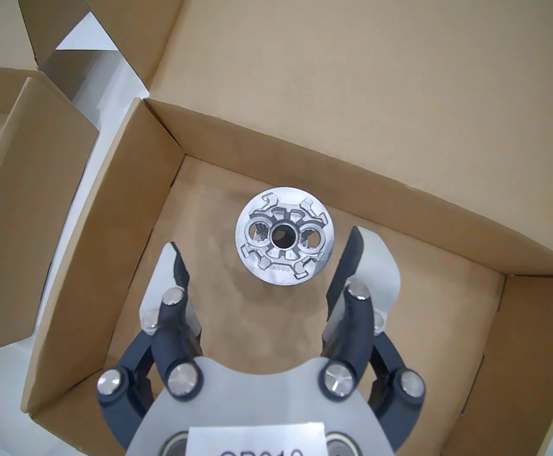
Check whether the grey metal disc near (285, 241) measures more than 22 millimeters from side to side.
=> yes
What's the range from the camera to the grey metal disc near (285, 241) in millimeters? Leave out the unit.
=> 123
